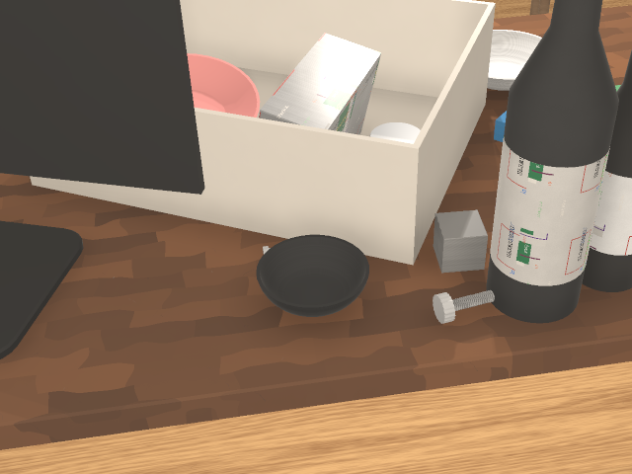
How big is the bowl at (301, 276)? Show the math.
Real size ≈ 9.1 cm
Edge pixels: (257, 276), (367, 276)
Apparent size = 367 − 257 = 110 px
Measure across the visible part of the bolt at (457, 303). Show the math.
Real size ≈ 5.0 cm
Edge pixels: (434, 310), (492, 293)
Apparent size = √((492 − 434)² + (310 − 293)²) = 60 px
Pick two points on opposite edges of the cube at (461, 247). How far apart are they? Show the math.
Real size ≈ 5.2 cm
Edge pixels: (458, 211), (463, 271)
Apparent size = √((463 − 458)² + (271 − 211)²) = 60 px
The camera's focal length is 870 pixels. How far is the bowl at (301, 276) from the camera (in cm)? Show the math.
Distance = focal length × real size ÷ apparent size = 870 × 9.1 ÷ 110 = 72.0 cm
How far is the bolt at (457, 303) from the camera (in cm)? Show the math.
Distance = focal length × real size ÷ apparent size = 870 × 5.0 ÷ 60 = 72.5 cm
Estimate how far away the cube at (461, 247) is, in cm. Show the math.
Distance = focal length × real size ÷ apparent size = 870 × 5.2 ÷ 60 = 75.4 cm
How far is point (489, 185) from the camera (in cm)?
85.9
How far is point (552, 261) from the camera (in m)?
0.663
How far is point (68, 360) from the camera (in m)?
0.687
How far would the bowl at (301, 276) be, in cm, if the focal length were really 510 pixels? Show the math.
Distance = focal length × real size ÷ apparent size = 510 × 9.1 ÷ 110 = 42.2 cm
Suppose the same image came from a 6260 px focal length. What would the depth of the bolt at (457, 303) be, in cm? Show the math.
Distance = focal length × real size ÷ apparent size = 6260 × 5.0 ÷ 60 = 521.7 cm
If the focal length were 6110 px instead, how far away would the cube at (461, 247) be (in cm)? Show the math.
Distance = focal length × real size ÷ apparent size = 6110 × 5.2 ÷ 60 = 529.5 cm
